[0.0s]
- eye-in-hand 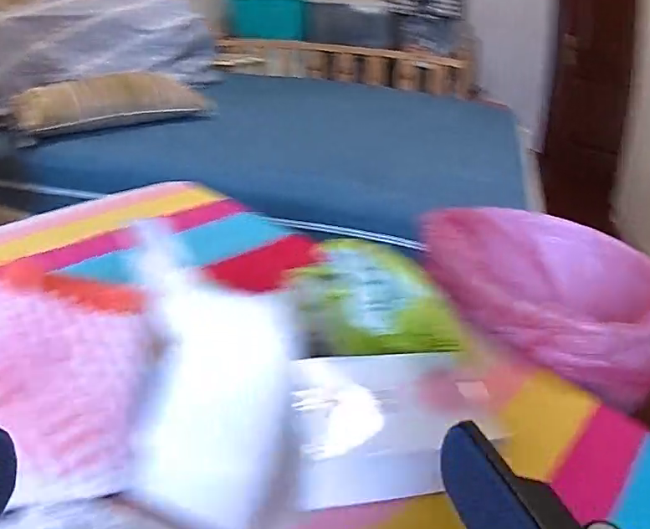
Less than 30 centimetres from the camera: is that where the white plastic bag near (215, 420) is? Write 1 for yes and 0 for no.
1

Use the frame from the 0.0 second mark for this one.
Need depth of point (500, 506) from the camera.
Around 8.6 centimetres.

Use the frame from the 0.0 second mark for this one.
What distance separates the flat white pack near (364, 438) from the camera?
20.7 centimetres, roughly.

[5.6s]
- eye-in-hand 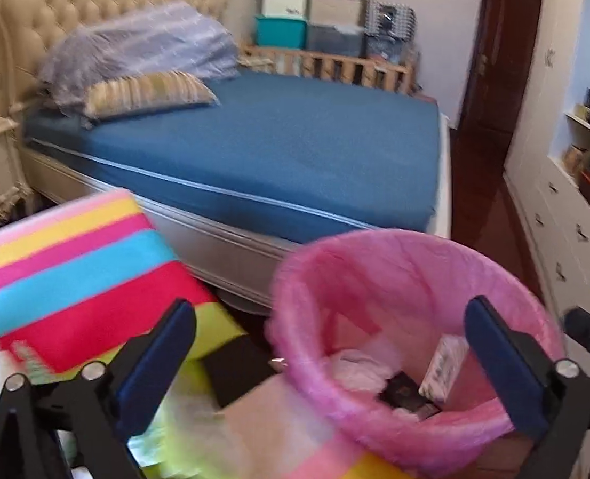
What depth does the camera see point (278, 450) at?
Maybe 17.4 centimetres.

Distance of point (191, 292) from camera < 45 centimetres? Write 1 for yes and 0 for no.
1

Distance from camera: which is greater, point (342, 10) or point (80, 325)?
My answer is point (342, 10).

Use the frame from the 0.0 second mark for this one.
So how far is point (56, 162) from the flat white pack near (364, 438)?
Just about 118.6 centimetres.

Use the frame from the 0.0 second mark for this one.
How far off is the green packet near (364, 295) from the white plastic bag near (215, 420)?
~10.6 centimetres

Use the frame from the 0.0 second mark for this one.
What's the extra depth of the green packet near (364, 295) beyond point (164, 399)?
Roughly 6.8 centimetres farther from the camera.

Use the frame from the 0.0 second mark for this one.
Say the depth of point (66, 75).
It's about 152.3 centimetres away.

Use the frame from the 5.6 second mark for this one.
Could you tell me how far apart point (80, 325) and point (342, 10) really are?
Roughly 322.8 centimetres.

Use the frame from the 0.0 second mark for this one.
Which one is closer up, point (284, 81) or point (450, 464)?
Point (450, 464) is closer to the camera.

